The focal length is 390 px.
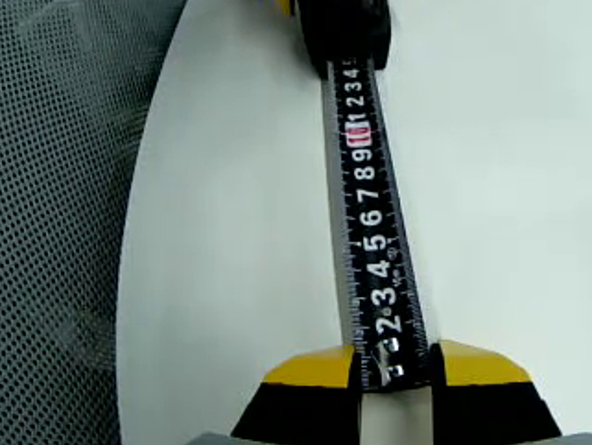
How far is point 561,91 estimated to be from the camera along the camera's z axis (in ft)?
0.51

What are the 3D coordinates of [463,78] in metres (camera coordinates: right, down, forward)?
(0.083, -0.072, 0.174)

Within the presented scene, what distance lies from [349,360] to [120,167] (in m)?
0.18

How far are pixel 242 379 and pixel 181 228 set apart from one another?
0.07 metres

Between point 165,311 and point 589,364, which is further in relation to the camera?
point 165,311

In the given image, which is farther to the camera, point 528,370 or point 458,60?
point 458,60

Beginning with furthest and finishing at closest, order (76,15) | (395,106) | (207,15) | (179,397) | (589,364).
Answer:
(207,15), (76,15), (395,106), (179,397), (589,364)

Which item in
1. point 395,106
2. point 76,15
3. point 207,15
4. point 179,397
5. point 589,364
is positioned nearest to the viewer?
point 589,364

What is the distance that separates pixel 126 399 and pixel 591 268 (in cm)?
19.6

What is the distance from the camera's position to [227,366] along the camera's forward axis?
142mm

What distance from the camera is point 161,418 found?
0.455 feet

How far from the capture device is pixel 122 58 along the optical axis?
0.23 metres

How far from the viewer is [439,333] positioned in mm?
128

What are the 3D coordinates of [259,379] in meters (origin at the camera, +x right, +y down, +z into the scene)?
(-0.016, 0.058, 0.137)

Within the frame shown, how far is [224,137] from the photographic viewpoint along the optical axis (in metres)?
0.19

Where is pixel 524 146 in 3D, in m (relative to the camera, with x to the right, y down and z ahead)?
(0.100, -0.032, 0.149)

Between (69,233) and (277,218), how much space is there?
0.366 ft

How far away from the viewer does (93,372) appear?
15.9cm

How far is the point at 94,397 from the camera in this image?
0.15 metres

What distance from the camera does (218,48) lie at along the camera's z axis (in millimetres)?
228

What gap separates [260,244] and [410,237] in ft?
0.20

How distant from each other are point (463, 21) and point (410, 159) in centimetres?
10.8

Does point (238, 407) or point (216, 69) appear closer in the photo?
point (238, 407)
